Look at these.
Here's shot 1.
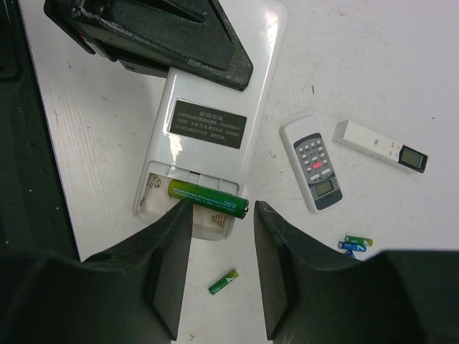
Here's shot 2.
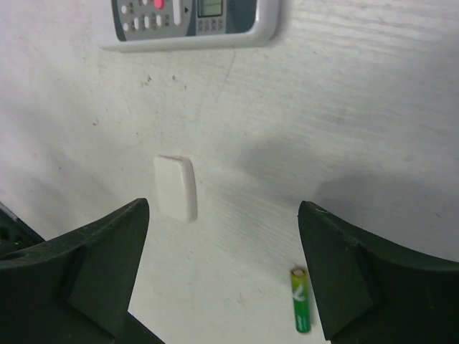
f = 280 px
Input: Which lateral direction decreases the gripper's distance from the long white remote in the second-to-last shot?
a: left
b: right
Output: b
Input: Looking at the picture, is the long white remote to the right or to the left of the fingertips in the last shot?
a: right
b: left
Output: b
